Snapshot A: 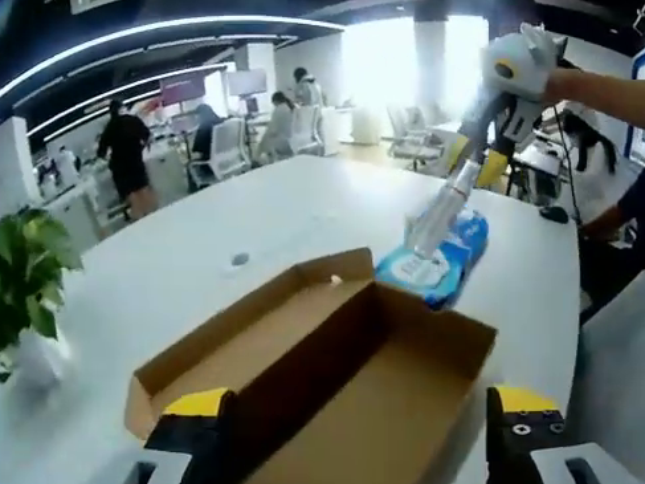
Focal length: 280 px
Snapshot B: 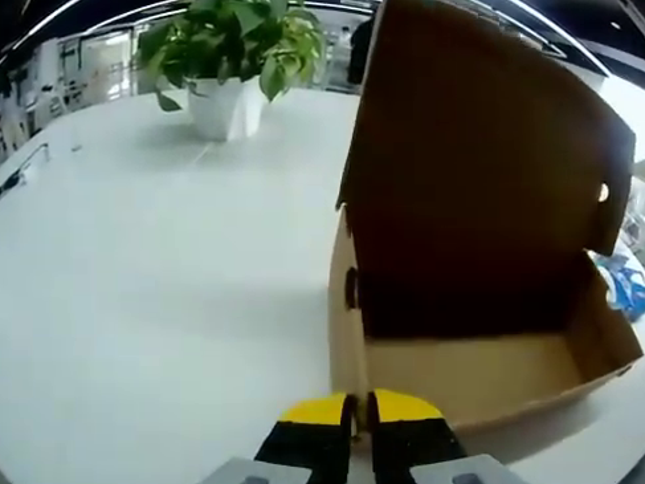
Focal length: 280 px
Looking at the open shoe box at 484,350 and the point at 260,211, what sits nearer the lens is the open shoe box at 484,350.
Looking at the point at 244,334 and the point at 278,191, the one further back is the point at 278,191.
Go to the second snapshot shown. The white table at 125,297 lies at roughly 220 mm from the camera.
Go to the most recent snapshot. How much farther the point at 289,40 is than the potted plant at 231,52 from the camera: 81 mm.
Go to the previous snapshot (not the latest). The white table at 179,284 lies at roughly 498 mm from the camera.
